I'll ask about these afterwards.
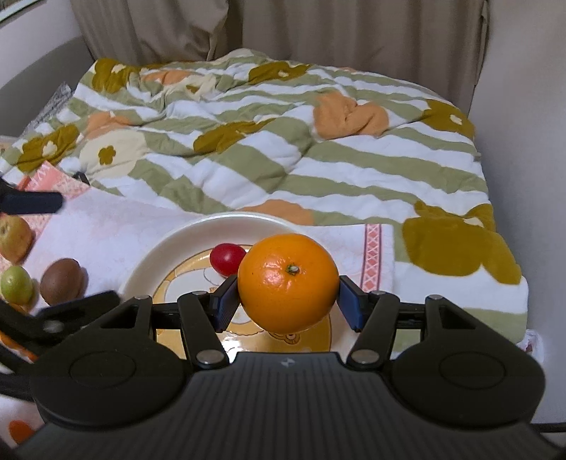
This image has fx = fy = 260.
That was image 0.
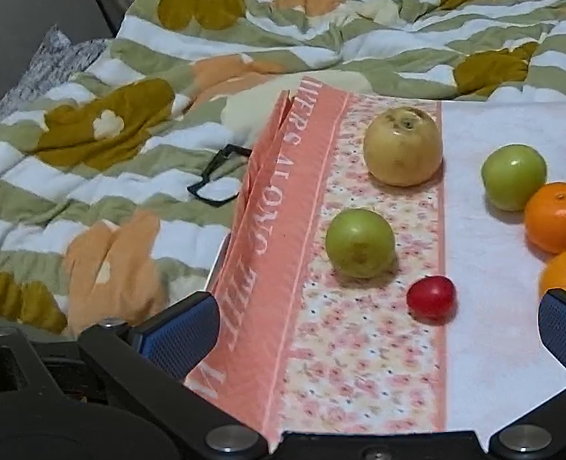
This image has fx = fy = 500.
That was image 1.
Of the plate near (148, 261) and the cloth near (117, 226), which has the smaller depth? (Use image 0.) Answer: The plate.
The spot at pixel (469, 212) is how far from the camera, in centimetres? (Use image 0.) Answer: Around 44.6 centimeters.
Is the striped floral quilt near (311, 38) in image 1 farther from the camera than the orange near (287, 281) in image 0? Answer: Yep.
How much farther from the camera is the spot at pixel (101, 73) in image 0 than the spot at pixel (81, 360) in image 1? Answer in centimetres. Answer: 71.5 centimeters.
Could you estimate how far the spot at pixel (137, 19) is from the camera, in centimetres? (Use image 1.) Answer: Around 115.0 centimeters.
